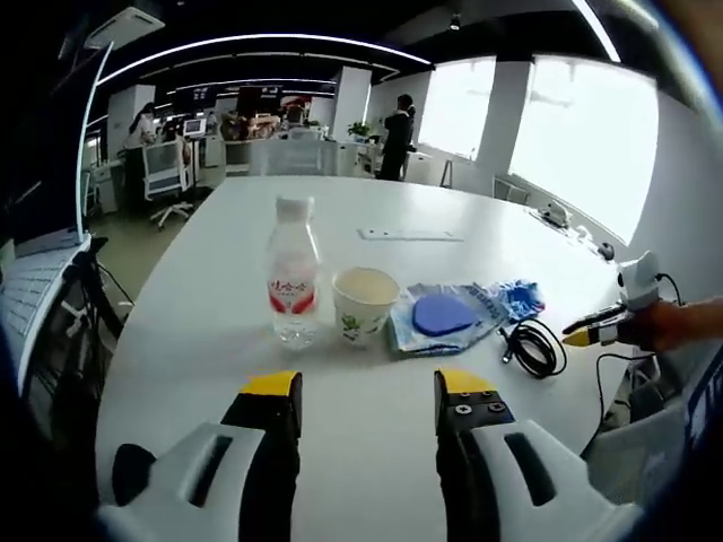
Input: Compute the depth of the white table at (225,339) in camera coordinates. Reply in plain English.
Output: That's 24.7cm.
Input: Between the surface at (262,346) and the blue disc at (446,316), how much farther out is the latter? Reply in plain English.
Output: About 8.2cm.
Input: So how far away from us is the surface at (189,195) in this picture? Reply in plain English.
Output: It's roughly 217.2cm from the lens.
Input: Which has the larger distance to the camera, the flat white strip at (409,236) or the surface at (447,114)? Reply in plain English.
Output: It would be the surface at (447,114).
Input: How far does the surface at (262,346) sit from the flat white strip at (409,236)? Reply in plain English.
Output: Looks like 42.6cm.
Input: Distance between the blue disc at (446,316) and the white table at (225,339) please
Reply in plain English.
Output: 30.6cm or so.
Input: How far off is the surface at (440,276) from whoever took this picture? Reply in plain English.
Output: 44.9cm, roughly.
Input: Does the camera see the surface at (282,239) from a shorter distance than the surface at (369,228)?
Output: yes
